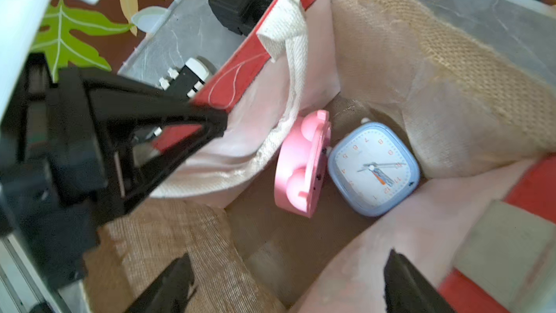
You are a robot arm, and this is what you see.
Which is nearer to the fingers' tips: the blue alarm clock at pixel <372, 169> or the handle at pixel <289, 22>?
(A) the handle (B) the blue alarm clock
(A) the handle
If the end effector wanted to touch the open canvas bag at pixel <436, 58>, how should it shift along each of its own axes?
(A) right by 9cm, down by 5cm, forward by 10cm (B) right by 9cm, up by 5cm, forward by 10cm (C) left by 9cm, up by 5cm, forward by 10cm (D) left by 9cm, down by 5cm, forward by 10cm
(B) right by 9cm, up by 5cm, forward by 10cm
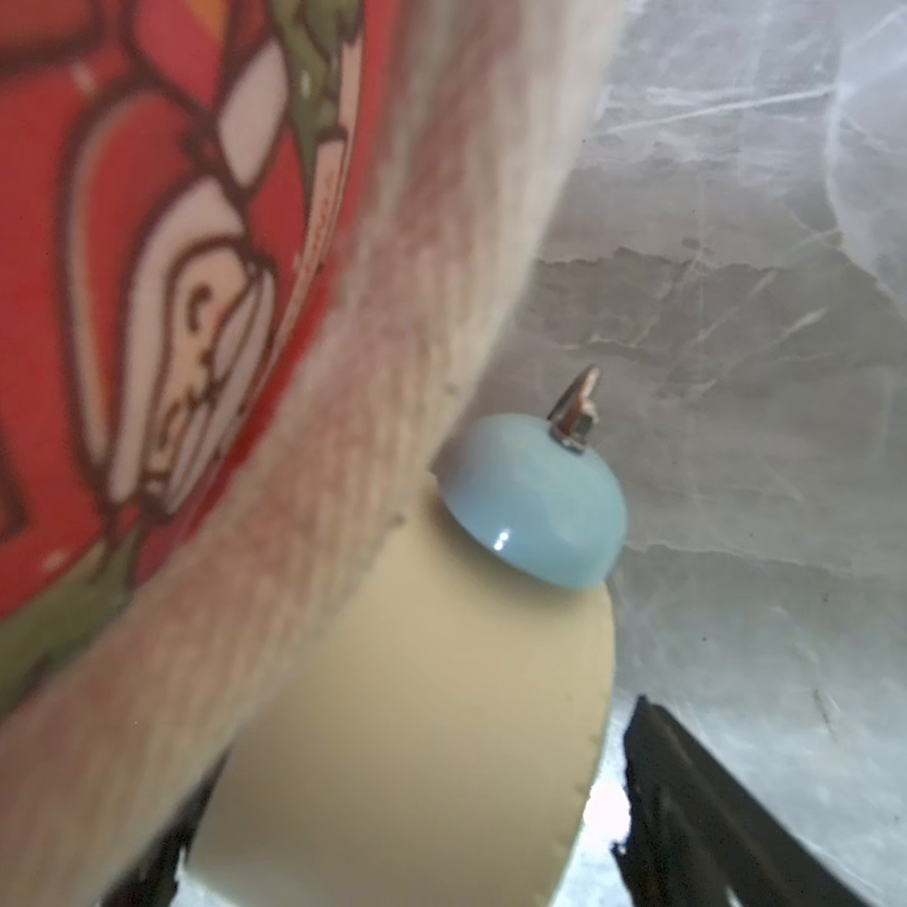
Which is nearer to the fingers' tips: the cream alarm clock or the pale blue bell?
(A) the pale blue bell (B) the cream alarm clock
(B) the cream alarm clock
